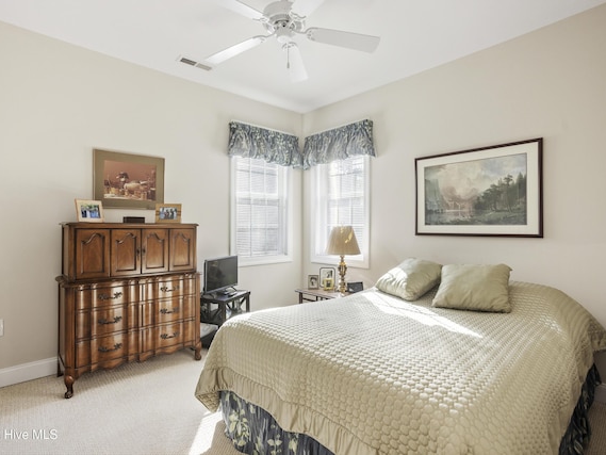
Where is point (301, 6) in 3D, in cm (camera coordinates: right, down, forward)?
(-1, -132, 208)

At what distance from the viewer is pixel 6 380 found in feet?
8.89

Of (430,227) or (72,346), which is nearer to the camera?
(72,346)

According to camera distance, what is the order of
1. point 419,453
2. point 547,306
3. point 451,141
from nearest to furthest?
point 419,453, point 547,306, point 451,141

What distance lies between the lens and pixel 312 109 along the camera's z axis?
4620 millimetres

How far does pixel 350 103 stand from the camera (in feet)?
13.6

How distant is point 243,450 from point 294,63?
8.53 ft

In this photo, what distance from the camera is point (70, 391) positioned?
2545 millimetres

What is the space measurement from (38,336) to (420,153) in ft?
12.5

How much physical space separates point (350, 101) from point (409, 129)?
0.92 m

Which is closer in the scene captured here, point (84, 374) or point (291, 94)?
point (84, 374)

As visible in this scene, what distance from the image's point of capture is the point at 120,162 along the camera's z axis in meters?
3.24

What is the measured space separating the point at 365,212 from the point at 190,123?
216cm

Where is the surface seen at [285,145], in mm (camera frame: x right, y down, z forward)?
(-217, -1048, 4429)

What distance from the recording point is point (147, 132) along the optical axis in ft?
11.2

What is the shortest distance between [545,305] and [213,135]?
341 cm

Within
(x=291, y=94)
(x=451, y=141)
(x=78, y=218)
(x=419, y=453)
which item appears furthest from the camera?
(x=291, y=94)

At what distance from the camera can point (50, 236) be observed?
2901mm

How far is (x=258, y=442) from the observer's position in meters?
1.86

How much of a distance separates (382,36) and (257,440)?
3.08 metres

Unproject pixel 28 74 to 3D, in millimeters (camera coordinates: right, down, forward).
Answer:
(-2208, -1234, 2787)

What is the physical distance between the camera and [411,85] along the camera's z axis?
3.56 meters

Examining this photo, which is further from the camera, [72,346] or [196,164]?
[196,164]
